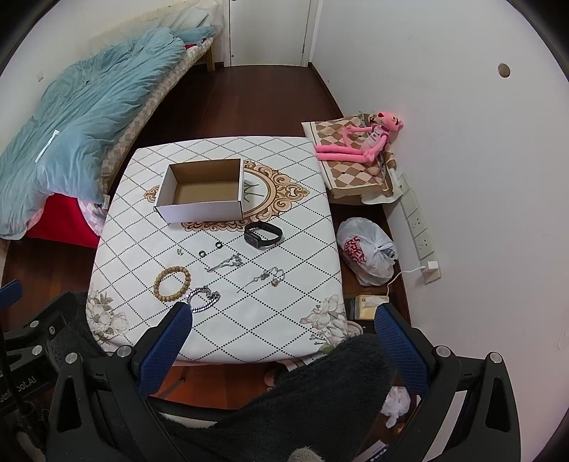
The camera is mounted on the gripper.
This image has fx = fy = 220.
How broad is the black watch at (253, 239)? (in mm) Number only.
77
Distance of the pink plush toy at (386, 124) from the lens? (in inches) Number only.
28.7
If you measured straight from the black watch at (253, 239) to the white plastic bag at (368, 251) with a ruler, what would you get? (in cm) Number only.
49.4
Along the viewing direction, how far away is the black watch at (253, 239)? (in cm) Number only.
41.7
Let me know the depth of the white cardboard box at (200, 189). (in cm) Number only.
48.6
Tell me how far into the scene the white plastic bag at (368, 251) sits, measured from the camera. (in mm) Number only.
749
